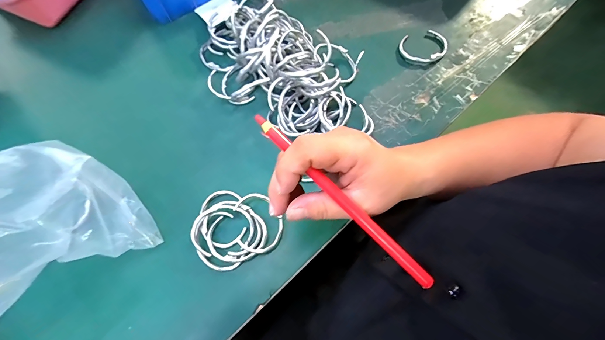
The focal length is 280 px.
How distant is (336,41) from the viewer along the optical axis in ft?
1.378

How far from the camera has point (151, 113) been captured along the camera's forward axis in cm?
39.9

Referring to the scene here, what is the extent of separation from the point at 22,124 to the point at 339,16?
497 mm

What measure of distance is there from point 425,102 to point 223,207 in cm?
29.2

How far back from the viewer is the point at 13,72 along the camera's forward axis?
449mm

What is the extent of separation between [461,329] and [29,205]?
312 mm

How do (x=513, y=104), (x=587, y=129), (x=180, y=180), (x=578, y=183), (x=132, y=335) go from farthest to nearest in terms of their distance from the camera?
(x=513, y=104) → (x=180, y=180) → (x=132, y=335) → (x=587, y=129) → (x=578, y=183)

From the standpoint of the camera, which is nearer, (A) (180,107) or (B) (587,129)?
(B) (587,129)

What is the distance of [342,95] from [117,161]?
0.306 metres

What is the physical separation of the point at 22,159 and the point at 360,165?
1.002ft

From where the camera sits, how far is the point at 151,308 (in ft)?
1.028

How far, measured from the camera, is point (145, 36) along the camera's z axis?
45.5cm

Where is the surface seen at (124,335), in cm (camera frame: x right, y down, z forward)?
(-19.1, 17.8, 30.5)

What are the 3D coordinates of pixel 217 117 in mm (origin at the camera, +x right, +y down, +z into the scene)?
(-118, -72, 392)

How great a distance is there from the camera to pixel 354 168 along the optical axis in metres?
0.195

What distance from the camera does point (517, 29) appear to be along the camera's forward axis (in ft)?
1.358

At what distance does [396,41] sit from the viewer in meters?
0.410

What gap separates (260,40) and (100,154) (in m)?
0.261

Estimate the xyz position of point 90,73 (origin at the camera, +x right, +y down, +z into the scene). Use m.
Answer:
(-0.333, -0.153, 0.448)

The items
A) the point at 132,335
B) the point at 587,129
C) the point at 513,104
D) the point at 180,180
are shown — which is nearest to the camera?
the point at 587,129

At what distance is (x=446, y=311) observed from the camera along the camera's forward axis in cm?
17.0

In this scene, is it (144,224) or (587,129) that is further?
(144,224)

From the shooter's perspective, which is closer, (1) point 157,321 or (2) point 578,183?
(2) point 578,183
